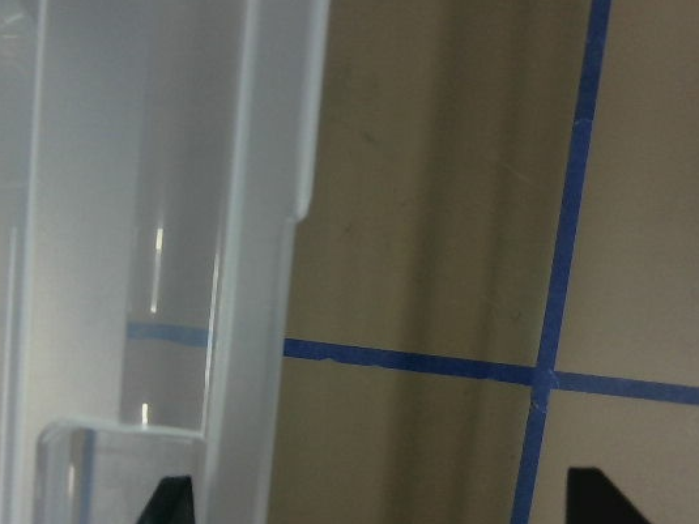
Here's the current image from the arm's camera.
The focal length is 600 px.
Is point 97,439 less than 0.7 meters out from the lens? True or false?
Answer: true
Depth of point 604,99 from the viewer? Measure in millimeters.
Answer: about 312 millimeters
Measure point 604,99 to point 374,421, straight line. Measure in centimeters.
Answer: about 20.6 centimeters
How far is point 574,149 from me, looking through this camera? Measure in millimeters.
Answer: about 314 millimeters
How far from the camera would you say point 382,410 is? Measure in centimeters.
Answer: about 32.5 centimeters
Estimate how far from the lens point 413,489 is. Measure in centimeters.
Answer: about 33.0 centimeters
